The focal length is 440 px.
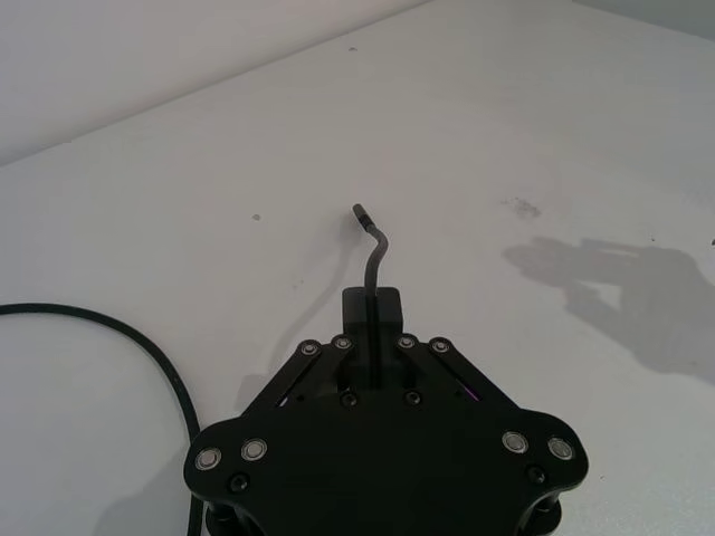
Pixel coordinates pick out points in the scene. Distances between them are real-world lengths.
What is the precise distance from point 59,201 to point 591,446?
1.196ft

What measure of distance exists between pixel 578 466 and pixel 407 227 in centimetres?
22.2

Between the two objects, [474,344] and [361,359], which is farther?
[474,344]

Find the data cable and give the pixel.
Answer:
[377,255]

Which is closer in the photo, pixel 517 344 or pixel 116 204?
pixel 517 344

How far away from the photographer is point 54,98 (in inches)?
12.47

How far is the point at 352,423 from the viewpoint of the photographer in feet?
0.34

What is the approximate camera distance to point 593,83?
46.4 cm

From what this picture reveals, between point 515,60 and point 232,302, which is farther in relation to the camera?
point 515,60

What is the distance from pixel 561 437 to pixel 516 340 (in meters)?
0.15

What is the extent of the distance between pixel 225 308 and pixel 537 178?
0.26 m

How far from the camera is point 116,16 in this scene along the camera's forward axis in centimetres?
32.3

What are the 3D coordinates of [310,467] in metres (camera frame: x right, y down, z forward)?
(-0.010, 0.042, 0.094)

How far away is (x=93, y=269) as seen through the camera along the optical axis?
277 mm

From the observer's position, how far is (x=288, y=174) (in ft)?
1.12

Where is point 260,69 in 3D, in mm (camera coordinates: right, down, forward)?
(-99, -208, 454)

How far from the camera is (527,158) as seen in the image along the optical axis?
14.37 inches

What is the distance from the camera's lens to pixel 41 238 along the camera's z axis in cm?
28.8
